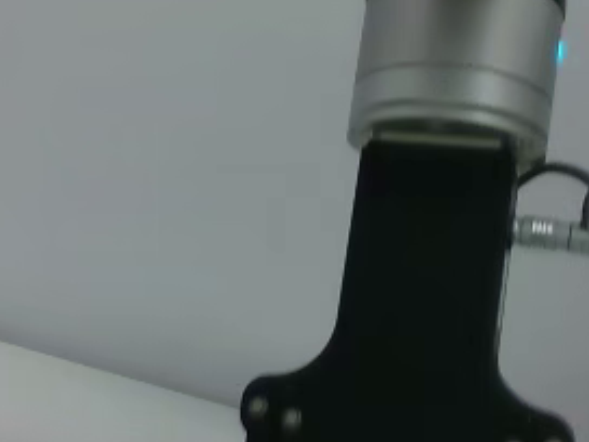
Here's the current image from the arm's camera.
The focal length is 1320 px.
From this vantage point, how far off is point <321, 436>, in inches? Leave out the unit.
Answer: 13
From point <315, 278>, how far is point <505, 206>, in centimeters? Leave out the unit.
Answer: 55
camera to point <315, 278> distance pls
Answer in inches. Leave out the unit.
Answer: 35
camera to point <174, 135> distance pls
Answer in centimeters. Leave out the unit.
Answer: 89
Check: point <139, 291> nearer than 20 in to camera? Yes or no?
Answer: No.
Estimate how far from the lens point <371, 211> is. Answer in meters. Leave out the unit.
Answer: 0.34
